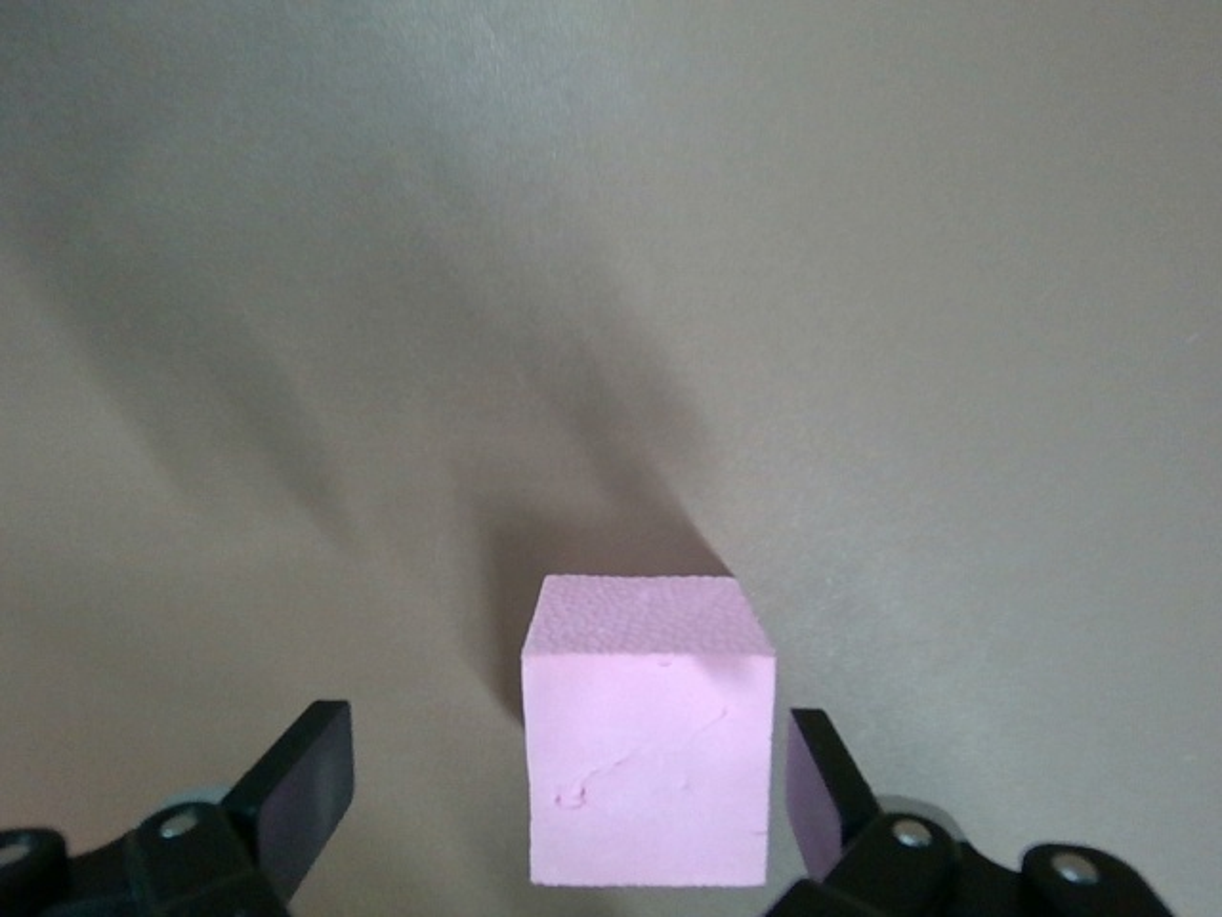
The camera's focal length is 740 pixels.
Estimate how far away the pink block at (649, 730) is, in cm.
17.6
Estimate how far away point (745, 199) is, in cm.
20.9
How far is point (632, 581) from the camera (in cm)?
22.5
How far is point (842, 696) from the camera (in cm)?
23.6
